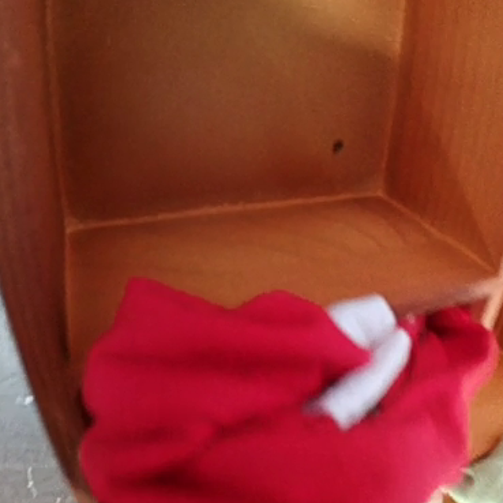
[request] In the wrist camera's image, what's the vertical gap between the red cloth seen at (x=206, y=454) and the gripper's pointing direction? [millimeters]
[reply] Shift 43 mm up to line up.
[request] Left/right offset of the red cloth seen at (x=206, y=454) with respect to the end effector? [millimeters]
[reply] From here, 4 mm to the left.
